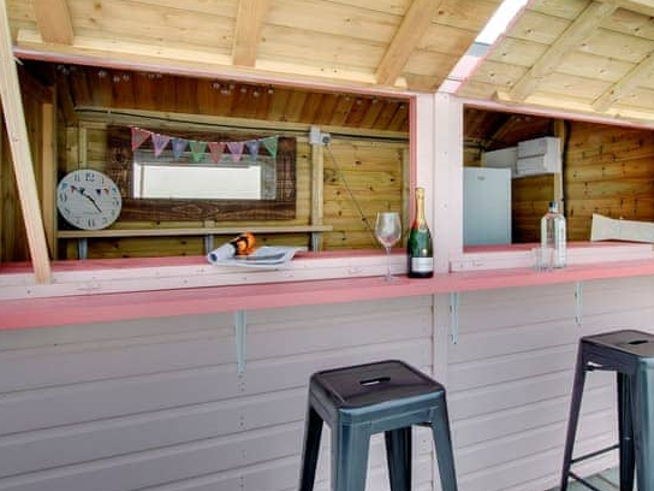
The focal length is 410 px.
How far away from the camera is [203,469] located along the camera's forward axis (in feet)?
4.57

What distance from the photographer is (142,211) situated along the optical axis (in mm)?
3385

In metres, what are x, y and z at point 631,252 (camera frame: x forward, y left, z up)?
(2.08, -1.55, -0.03)

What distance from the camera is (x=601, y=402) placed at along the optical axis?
6.88 feet

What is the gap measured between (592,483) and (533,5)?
2131 millimetres

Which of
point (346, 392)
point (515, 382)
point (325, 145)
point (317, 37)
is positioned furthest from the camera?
point (325, 145)

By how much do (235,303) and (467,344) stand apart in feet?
3.49

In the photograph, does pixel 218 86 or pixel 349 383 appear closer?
pixel 349 383

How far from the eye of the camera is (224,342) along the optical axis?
1396mm

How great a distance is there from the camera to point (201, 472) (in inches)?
54.8

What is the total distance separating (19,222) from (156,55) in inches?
60.9

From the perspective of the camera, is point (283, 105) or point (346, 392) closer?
point (346, 392)

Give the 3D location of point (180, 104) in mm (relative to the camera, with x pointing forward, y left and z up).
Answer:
(3382, 1202, 1166)

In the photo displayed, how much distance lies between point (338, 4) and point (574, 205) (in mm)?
2894

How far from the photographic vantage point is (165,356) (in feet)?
4.39

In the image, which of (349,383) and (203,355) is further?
(203,355)

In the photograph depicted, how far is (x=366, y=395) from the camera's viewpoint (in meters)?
1.03

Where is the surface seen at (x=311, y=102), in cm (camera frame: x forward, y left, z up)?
(354, 13, 124)

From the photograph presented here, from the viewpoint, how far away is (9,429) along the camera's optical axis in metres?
1.20

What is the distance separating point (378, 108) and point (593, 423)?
282cm

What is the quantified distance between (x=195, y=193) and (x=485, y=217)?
2355mm

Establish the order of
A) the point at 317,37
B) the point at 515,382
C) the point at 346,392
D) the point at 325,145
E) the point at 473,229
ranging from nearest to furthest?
1. the point at 346,392
2. the point at 317,37
3. the point at 515,382
4. the point at 473,229
5. the point at 325,145

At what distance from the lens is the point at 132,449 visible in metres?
1.32
